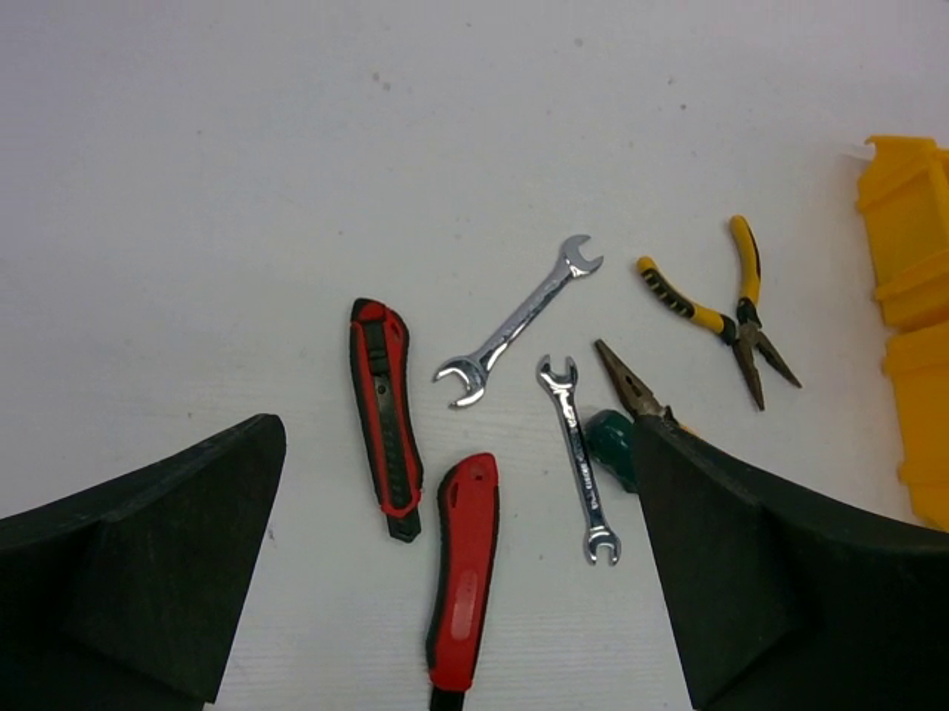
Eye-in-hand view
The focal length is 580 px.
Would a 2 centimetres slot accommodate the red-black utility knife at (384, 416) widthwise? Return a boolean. false
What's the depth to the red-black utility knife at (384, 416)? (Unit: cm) 36.5 centimetres
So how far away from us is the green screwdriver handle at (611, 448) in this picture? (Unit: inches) 15.0 inches
